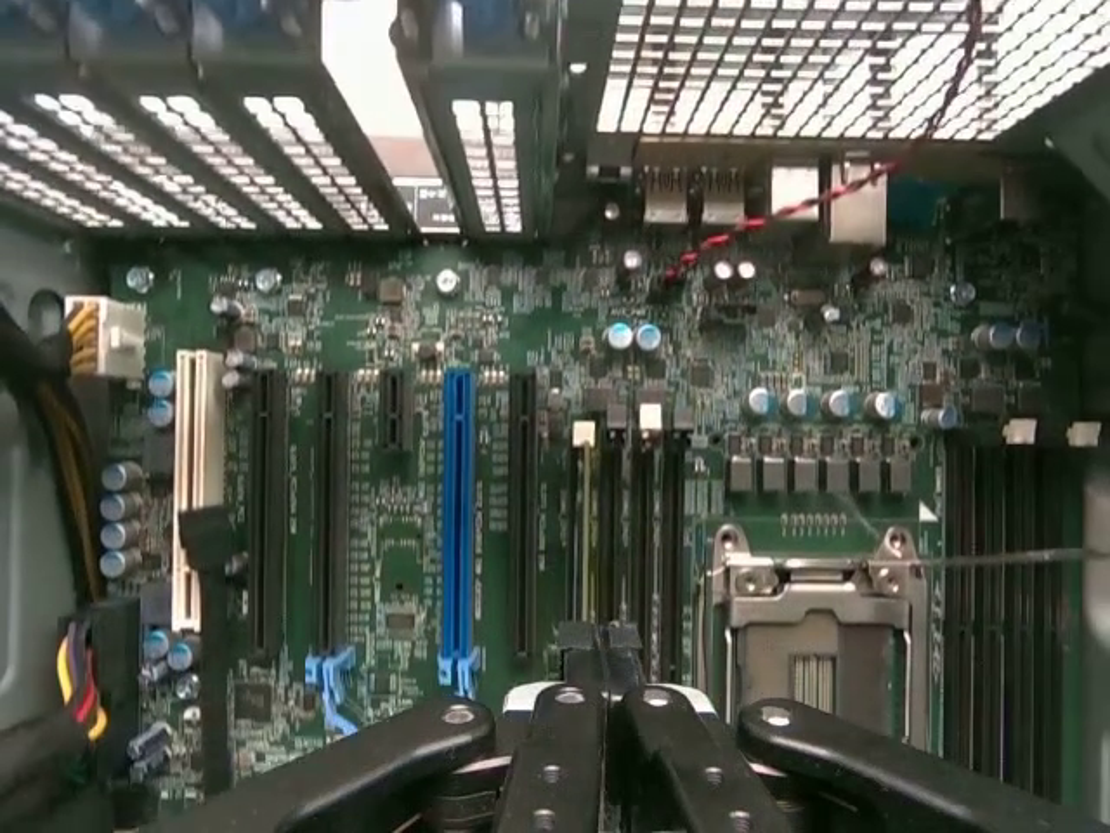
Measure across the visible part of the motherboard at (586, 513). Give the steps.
Real size ~ 27.5 cm
Edges: (107, 527), (944, 503)
Size in pixels = sqrt((944 - 107)**2 + (527 - 503)**2) = 837 px
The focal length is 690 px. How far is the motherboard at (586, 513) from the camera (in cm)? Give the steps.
Depth = focal length * real size / size in pixels = 690 * 27.5 / 837 = 22.7 cm
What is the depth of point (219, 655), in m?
0.215
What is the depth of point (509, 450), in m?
0.222
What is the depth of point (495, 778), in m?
0.094
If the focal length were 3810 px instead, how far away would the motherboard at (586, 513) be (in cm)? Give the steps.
Depth = focal length * real size / size in pixels = 3810 * 27.5 / 837 = 125.2 cm
